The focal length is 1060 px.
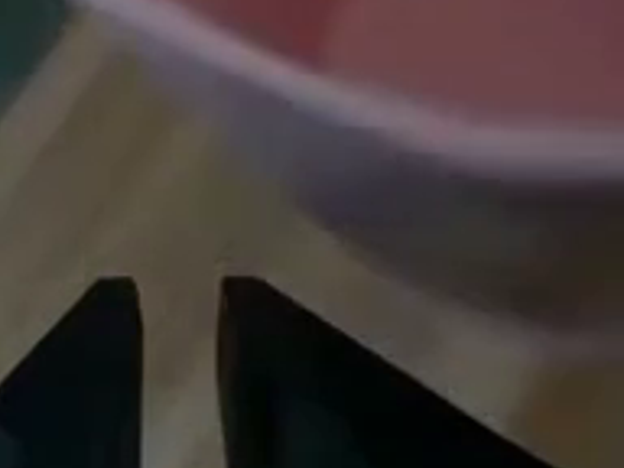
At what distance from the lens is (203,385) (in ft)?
0.492

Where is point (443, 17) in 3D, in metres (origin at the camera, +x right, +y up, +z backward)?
(0.017, 0.029, -0.143)

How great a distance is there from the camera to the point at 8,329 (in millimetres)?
157

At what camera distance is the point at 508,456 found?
0.073 metres

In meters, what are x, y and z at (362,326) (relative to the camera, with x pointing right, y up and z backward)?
(0.006, -0.012, -0.148)

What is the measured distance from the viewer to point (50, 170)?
0.528 ft

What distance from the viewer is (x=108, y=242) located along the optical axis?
0.159m

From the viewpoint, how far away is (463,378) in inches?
5.68

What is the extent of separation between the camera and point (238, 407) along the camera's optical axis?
94 mm

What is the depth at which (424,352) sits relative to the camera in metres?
0.146

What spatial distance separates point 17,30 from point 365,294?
0.225 feet

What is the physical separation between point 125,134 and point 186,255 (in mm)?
22

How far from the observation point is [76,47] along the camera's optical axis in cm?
16.5

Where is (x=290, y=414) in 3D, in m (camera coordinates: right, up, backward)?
(-0.002, -0.013, -0.081)
